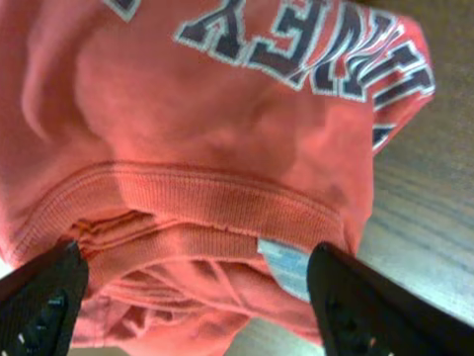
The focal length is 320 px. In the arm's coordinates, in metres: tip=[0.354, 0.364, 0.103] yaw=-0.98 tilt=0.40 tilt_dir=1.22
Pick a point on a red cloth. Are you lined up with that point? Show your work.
Red cloth: at (142, 146)
Spot straight below the gripper: (218, 252)
Error right in the image: about -0.026 m
Error up in the image: about 0.044 m
Image right, in the arm's axes = (cos(yaw), sin(yaw)) = (cos(-0.98), sin(-0.98)) = (0.557, -0.830)
Image up, in the arm's axes = (-sin(yaw), cos(yaw)) = (0.830, 0.557)
Move = error right * image right + error up * image up = -0.026 * (0.557, -0.830) + 0.044 * (0.830, 0.557) = (0.022, 0.046) m
New position = tip + move = (0.354, 0.364) + (0.022, 0.046) = (0.376, 0.410) m
Length of the move = sqrt(0.022^2 + 0.046^2) = 0.051 m
Lined up (within 0.02 m)? 0.051 >= 0.02, so no
